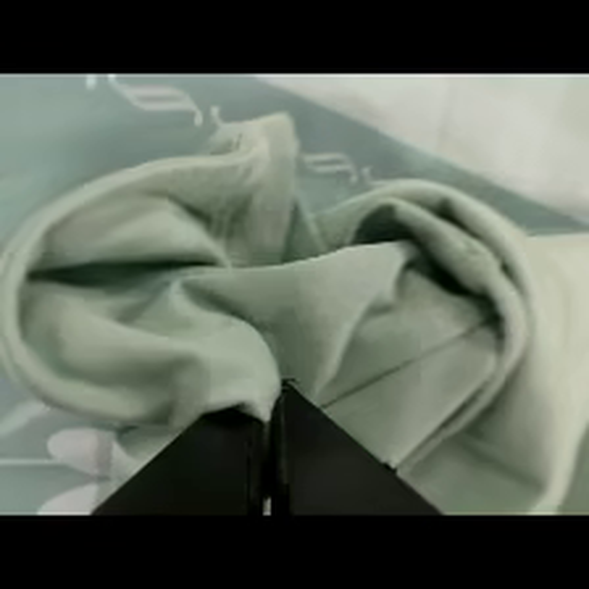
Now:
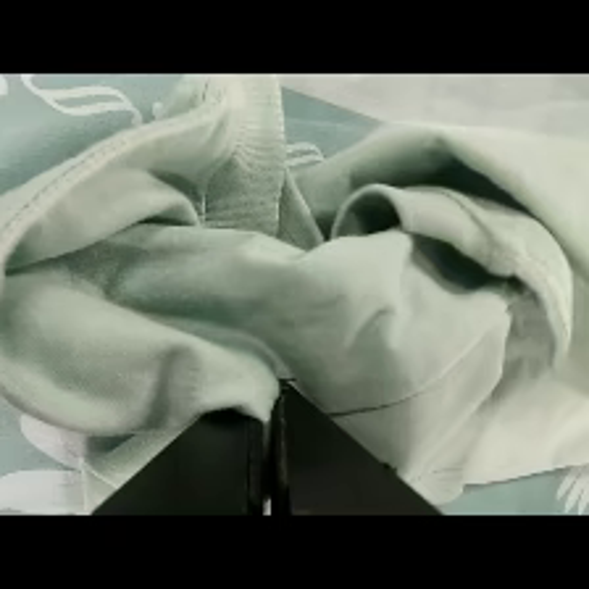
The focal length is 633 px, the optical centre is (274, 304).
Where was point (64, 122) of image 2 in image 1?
[138, 111]
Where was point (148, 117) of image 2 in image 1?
[208, 114]
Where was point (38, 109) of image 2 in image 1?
[118, 97]
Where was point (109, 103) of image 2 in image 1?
[176, 99]
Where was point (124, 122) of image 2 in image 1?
[188, 116]
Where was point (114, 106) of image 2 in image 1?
[180, 102]
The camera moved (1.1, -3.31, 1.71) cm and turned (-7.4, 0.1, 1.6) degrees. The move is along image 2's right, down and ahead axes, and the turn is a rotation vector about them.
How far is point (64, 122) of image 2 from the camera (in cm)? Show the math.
In image 1: (138, 111)
Lens distortion: small
Corrected for the turn = (138, 111) rotated by (7.4, -0.1, -1.6) degrees = (123, 22)
Parallax in y = 22 − 122 = -100 px
Pixels from centre = 22 − 304 = -282 px
Depth = (focal length × move down − pixels from centre × move ahead) / parallax = (633 × (-3.31) − (-282) × 1.71) / (-100) = (-2095.23 − (-482.22)) / (-100) = -1613.01 / (-100) = 16.1 cm
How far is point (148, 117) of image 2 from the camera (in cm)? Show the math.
In image 1: (208, 114)
Lens distortion: small
Corrected for the turn = (208, 114) rotated by (7.4, -0.1, -1.6) degrees = (197, 23)
Parallax in y = 23 − 117 = -94 px
Pixels from centre = 23 − 304 = -281 px
Depth = (focal length × move down − pixels from centre × move ahead) / parallax = (633 × (-3.31) − (-281) × 1.71) / (-94) = (-2095.23 − (-480.51)) / (-94) = -1614.72 / (-94) = 17.2 cm
